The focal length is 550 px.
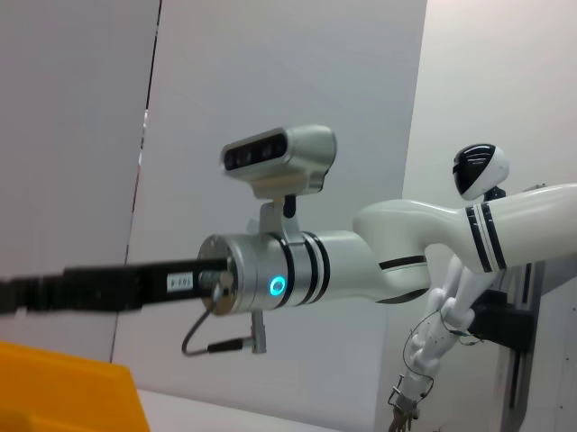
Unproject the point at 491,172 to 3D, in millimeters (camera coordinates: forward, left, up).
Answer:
(1999, -754, 168)

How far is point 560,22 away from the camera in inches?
97.25

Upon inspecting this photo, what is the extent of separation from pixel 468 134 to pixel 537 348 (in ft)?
3.268

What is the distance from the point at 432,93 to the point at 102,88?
79.98 inches

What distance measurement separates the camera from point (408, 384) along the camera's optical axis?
1.969 meters

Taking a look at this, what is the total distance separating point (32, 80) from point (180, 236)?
1.042ft

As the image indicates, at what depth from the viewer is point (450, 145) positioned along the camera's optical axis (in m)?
2.479

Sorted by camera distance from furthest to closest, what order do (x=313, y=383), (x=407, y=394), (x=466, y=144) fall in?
1. (x=466, y=144)
2. (x=407, y=394)
3. (x=313, y=383)

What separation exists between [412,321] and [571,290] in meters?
0.654

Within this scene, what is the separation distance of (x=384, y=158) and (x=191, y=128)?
292mm

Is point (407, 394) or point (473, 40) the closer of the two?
point (407, 394)

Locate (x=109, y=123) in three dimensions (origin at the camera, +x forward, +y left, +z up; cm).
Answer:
(75.1, 23.5, 12.9)

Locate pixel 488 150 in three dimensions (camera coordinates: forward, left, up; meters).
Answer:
(2.013, -0.746, 0.248)

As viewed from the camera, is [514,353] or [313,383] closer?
[313,383]

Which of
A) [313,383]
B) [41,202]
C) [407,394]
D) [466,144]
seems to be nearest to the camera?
[41,202]

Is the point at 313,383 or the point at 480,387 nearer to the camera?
the point at 313,383

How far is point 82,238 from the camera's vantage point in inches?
28.63

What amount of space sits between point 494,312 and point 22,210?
1723 mm

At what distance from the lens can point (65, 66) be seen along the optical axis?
2.109 feet

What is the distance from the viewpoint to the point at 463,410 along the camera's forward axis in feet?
7.364

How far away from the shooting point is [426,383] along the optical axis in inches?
76.13

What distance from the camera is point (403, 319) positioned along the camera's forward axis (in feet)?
7.717

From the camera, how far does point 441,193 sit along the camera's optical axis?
97.51 inches
